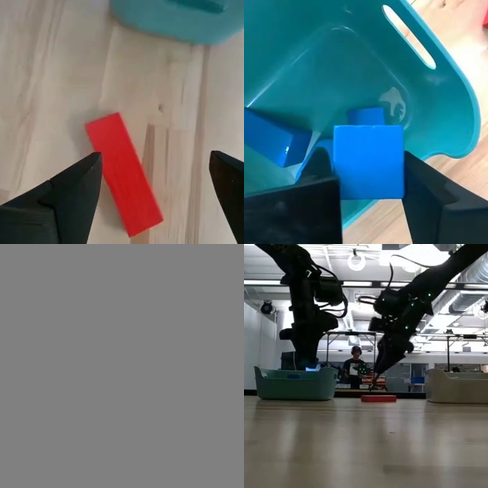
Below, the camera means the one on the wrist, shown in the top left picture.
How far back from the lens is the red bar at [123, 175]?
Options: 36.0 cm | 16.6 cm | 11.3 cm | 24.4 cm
16.6 cm
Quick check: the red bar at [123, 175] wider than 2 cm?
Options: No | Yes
Yes
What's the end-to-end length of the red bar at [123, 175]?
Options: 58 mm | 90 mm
90 mm
